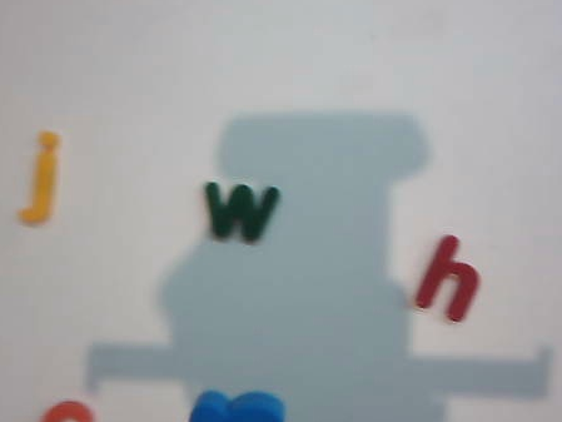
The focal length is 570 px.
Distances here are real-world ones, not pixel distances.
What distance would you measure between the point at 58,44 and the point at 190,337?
0.148 meters

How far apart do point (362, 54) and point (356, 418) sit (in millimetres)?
154

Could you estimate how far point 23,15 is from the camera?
26.8cm

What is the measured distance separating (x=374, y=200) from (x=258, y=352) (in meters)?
0.081

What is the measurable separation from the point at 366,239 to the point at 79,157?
0.439 feet

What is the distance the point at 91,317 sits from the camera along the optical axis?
0.821 ft

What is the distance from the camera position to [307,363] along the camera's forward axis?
23.9 centimetres

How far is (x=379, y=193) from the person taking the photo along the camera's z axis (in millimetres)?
243

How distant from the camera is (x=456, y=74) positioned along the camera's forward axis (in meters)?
0.245

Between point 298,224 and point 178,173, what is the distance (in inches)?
2.30

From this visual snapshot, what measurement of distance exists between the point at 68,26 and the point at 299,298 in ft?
0.536

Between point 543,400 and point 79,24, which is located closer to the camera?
point 543,400

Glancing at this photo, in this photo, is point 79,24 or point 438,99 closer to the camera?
point 438,99

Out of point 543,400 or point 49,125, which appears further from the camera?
point 49,125

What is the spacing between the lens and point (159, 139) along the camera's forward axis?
25.5cm

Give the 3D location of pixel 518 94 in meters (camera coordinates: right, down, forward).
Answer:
(0.097, -0.047, 0.241)

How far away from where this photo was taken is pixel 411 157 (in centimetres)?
24.3

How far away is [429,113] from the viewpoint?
0.244 metres

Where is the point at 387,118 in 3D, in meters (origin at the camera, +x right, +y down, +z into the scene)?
(0.045, -0.039, 0.246)

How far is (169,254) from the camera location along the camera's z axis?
249mm

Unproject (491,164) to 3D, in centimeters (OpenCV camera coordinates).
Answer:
(8.6, -1.9, 23.9)
